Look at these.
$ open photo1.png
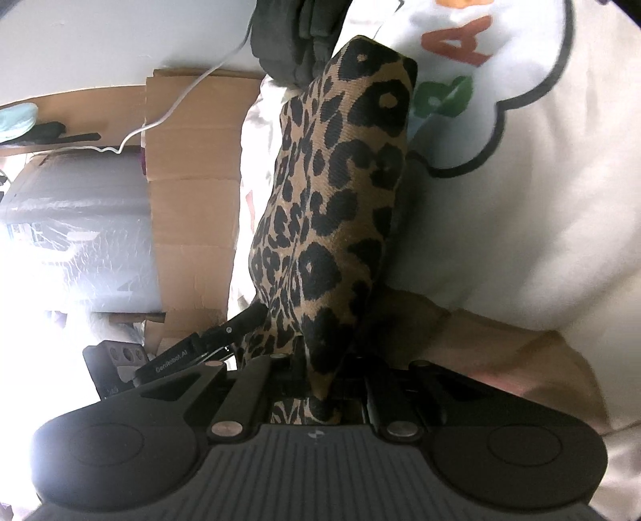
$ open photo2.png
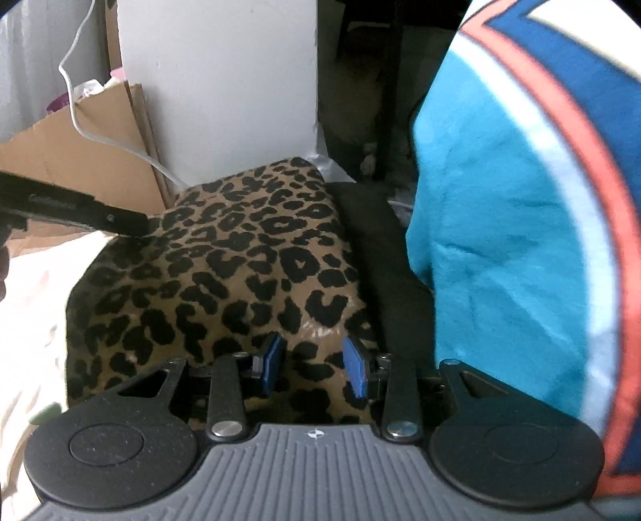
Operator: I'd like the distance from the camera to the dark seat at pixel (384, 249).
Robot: 25.9 cm
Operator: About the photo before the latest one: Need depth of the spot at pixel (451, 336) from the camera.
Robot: 11.5 cm
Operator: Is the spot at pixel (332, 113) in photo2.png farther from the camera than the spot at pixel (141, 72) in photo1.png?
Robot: yes
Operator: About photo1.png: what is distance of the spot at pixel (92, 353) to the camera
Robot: 18.0 cm
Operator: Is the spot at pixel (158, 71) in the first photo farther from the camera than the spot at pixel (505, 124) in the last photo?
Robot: yes
